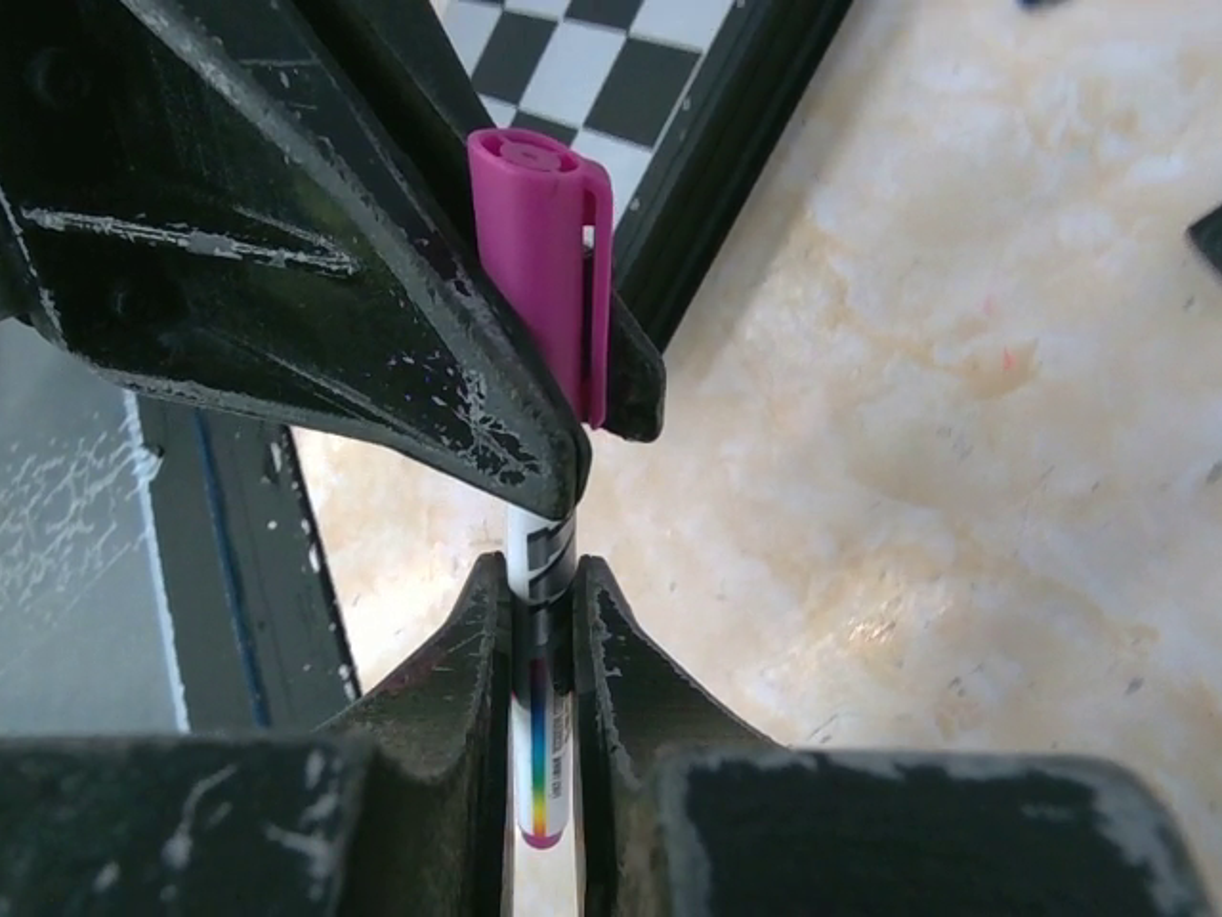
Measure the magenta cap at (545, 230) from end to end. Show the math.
Real size: about 3.0 cm
Opposite edges: (535, 132), (564, 392)
Apparent size = sqrt((564 - 535)^2 + (392 - 132)^2) = 262 px
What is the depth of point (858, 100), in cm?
27.4
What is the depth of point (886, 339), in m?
0.25
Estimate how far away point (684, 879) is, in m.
0.03
